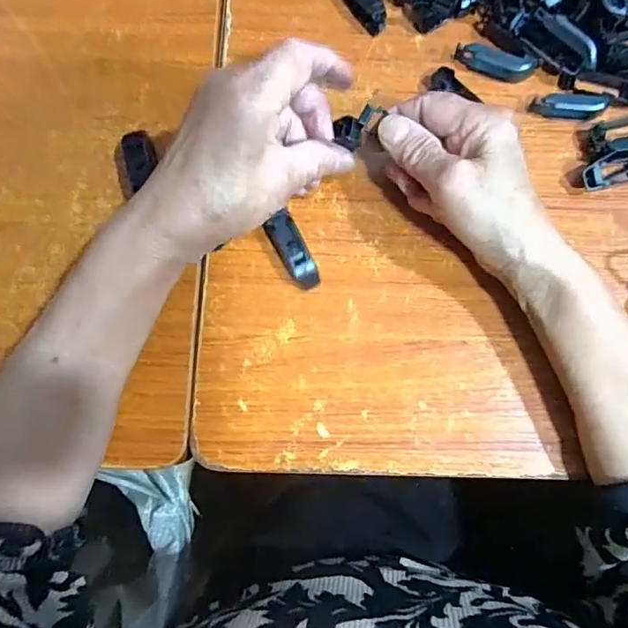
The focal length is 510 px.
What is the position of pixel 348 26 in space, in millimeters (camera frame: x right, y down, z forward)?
(27, -208, 375)

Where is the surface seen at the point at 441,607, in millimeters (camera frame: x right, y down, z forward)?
(71, 162, 270)

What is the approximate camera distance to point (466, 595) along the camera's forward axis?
284 mm

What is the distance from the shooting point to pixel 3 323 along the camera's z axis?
35.2 centimetres

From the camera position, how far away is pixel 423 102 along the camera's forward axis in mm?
294

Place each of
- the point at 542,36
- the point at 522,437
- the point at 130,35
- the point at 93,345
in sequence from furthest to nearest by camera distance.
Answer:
the point at 130,35 > the point at 542,36 > the point at 522,437 > the point at 93,345

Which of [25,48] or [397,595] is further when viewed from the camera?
[25,48]

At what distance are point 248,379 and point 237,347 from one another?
21 mm

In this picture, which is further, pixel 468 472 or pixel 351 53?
pixel 351 53

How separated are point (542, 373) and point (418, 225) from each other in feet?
0.417

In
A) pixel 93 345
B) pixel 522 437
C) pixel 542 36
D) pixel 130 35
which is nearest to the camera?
pixel 93 345

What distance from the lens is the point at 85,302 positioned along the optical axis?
27.7cm

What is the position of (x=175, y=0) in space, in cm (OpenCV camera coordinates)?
(-9.8, -22.8, 39.2)

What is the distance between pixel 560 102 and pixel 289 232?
0.204 metres

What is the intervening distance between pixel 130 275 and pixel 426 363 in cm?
18.0

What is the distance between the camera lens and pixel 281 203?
296 mm

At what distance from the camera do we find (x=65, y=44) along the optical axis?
1.281ft

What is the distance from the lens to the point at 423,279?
0.331 meters

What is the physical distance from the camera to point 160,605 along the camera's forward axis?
414mm

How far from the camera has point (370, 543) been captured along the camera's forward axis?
39.9 centimetres

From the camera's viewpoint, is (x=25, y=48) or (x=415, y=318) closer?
(x=415, y=318)

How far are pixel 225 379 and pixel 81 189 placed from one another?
6.51 inches

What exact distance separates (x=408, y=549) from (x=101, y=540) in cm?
48.0
